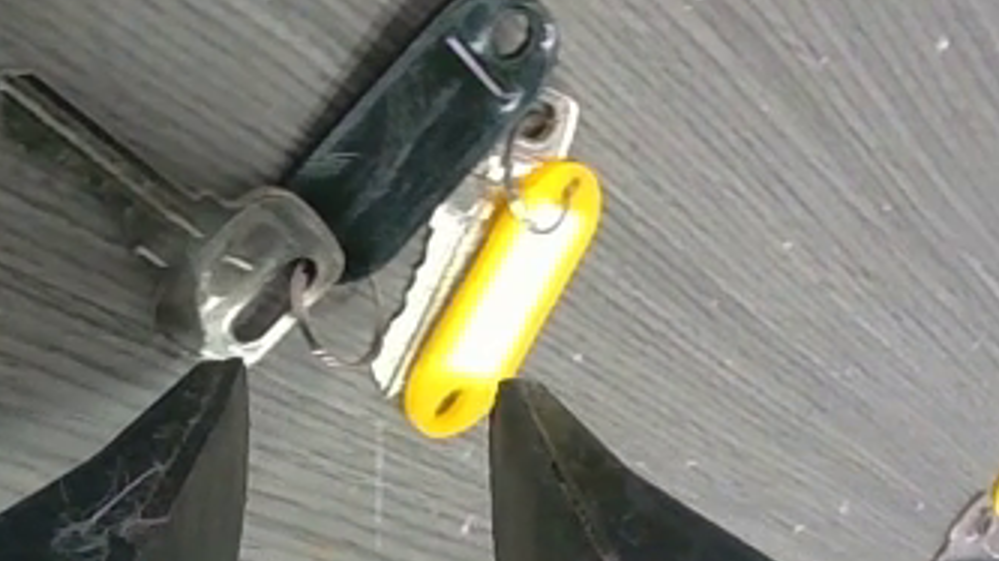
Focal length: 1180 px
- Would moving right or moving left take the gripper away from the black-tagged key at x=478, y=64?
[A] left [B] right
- A
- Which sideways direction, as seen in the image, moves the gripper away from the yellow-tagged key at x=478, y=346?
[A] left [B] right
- A
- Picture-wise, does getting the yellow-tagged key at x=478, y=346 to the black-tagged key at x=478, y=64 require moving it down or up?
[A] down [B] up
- B
